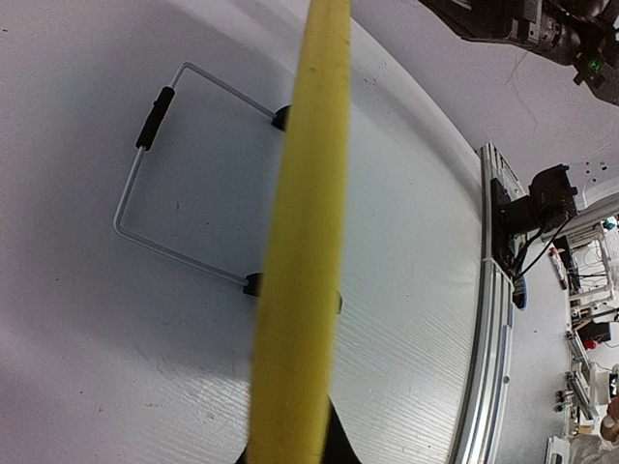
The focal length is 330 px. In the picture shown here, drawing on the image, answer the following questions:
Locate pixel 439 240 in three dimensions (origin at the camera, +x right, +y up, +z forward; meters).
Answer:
(0.177, -0.018, 0.396)

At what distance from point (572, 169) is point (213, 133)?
52.7 centimetres

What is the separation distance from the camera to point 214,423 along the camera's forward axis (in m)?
0.18

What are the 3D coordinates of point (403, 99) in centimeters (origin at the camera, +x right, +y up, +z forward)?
(16.3, 20.2, 48.1)

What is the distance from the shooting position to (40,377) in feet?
0.43

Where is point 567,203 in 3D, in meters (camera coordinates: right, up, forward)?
(0.408, 0.035, 0.391)

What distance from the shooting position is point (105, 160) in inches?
7.79

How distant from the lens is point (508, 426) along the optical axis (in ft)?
1.18

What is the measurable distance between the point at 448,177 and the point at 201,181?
389mm

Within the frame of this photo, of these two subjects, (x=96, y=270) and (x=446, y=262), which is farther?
(x=446, y=262)

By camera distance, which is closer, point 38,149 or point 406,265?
point 38,149

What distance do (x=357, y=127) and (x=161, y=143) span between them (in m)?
0.23

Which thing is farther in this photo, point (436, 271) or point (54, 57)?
point (436, 271)

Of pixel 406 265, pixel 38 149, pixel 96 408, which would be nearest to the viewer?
pixel 96 408

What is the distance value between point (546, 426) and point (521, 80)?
0.69 m

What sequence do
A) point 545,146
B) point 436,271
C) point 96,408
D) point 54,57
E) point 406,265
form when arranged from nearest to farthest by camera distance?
point 96,408
point 54,57
point 406,265
point 436,271
point 545,146

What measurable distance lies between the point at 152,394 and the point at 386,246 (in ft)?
0.83

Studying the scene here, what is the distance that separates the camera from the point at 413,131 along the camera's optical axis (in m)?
0.46

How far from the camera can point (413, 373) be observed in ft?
0.96

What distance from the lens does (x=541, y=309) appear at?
0.56m

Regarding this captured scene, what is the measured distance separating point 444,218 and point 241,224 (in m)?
0.30

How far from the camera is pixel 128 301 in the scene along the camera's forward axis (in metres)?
0.18

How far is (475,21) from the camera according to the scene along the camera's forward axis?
209 millimetres
